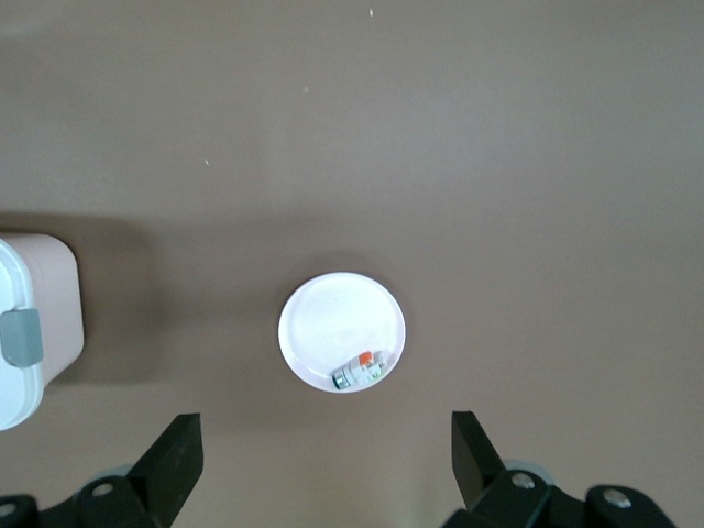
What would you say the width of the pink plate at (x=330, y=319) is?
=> Approximately 7.3 inches.
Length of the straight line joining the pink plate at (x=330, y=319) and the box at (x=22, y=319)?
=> I get 14.5 inches.
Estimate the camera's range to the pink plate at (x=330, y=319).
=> The depth is 24.8 inches.
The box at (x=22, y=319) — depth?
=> Looks like 18.2 inches.
